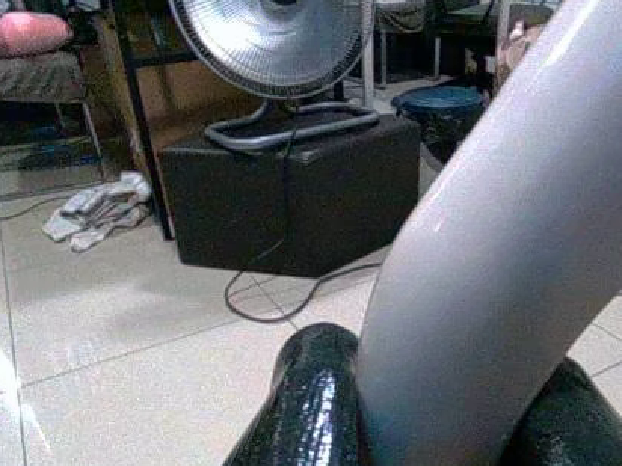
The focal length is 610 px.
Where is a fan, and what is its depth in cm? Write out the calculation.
Position in the image: (280, 23)
Endpoints: (194, 51), (365, 45)
Apparent span = √((365 − 194)² + (51 − 45)²) = 171 px
Real span ≈ 37.3 cm
Depth = focal length × real span / apparent span = 610 × 37.3 / 171 = 133.1 cm
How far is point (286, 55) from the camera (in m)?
1.277
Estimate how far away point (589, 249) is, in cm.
5.9
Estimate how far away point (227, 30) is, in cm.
121.3
